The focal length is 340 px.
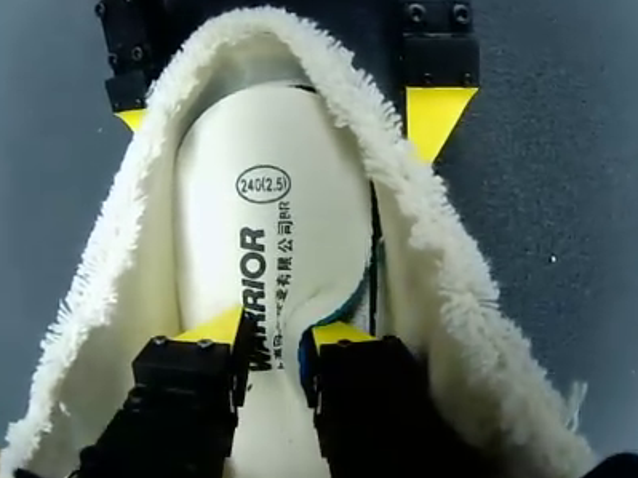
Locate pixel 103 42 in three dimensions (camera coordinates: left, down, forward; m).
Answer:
(0.112, -0.101, 0.128)

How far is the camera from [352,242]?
96mm

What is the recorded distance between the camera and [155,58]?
0.09 meters

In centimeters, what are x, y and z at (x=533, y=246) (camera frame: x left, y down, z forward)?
(-8.0, 0.6, 10.8)

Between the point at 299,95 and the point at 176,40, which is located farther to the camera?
the point at 176,40

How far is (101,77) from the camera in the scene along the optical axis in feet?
0.43

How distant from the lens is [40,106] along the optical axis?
0.461ft

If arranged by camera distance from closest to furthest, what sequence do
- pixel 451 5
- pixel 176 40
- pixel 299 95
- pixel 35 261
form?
pixel 451 5 < pixel 299 95 < pixel 176 40 < pixel 35 261

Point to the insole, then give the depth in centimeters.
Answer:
[266, 163], 9.7 centimeters

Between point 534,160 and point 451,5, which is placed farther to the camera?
point 534,160

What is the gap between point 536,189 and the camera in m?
0.11

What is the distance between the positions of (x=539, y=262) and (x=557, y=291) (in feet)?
0.05

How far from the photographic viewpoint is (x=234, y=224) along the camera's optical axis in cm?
10.0

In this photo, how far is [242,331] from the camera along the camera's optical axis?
93 millimetres

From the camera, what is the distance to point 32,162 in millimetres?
145

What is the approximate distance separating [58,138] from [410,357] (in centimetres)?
19.3

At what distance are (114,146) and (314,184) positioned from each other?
10.3 cm

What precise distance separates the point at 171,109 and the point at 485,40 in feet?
0.38
